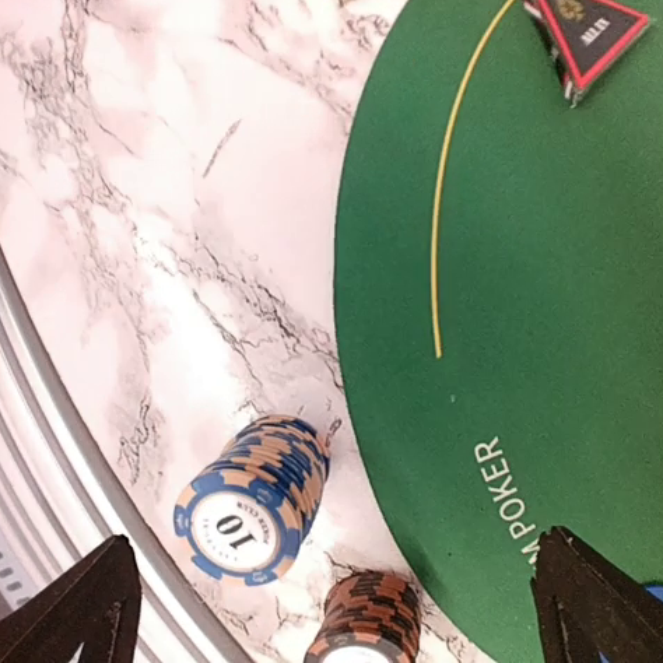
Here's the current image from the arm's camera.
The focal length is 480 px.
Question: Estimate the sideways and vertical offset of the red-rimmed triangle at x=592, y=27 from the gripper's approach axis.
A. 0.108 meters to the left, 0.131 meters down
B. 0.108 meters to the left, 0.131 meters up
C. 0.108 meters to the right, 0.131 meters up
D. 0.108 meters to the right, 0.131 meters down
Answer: C. 0.108 meters to the right, 0.131 meters up

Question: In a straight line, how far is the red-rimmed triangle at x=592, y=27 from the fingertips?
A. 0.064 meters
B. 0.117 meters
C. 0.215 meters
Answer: C. 0.215 meters

